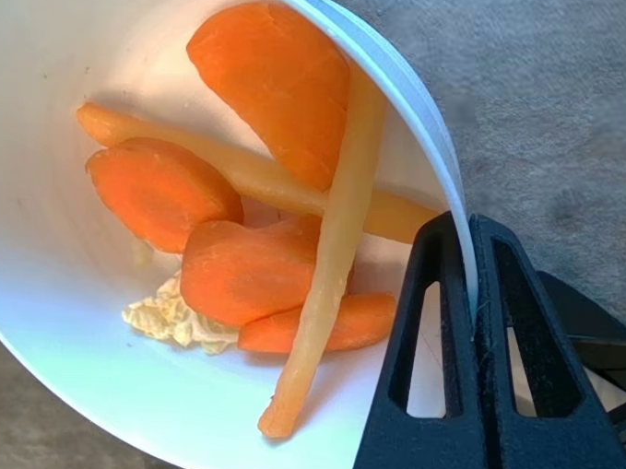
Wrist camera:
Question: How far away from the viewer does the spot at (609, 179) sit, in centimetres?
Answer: ~68.3 cm.

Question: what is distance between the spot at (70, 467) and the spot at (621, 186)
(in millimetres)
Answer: ~998 mm.

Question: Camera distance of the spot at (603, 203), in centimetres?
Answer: ~69.7 cm.

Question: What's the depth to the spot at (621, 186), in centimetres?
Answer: ~68.2 cm.

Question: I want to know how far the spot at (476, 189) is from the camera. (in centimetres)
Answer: ~70.9 cm.

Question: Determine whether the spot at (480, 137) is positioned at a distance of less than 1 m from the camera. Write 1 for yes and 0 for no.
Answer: 1

